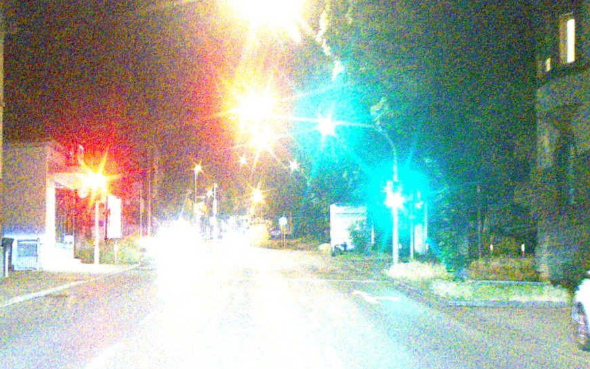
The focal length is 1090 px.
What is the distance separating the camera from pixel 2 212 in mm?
29431

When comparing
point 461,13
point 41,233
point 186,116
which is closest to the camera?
point 461,13

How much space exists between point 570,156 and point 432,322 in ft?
36.5

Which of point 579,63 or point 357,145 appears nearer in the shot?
point 579,63

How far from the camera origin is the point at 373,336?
53.6 feet

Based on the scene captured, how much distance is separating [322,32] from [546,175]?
24.1 feet

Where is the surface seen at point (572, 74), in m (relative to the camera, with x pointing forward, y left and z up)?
(27.42, -6.80, 2.56)

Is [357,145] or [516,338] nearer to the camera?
[516,338]

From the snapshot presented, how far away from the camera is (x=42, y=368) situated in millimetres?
11998

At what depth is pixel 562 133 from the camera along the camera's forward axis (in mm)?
28834

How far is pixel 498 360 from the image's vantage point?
13574 mm

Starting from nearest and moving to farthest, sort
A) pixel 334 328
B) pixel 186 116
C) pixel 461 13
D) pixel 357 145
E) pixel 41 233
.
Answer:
pixel 334 328, pixel 461 13, pixel 41 233, pixel 186 116, pixel 357 145

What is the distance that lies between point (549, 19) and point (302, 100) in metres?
47.4

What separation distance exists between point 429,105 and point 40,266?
14063 millimetres

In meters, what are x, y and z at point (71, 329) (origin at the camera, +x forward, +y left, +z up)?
(16.57, 3.46, -2.14)

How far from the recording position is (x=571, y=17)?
27.7 metres

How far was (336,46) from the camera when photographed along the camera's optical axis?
93.6ft

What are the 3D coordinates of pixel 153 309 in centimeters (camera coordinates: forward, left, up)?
(2062, 270, -229)

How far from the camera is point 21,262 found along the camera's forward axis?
36274 mm

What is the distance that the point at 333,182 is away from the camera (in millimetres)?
73943

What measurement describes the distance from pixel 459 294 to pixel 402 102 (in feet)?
21.6

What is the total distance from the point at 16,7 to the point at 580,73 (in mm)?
15179
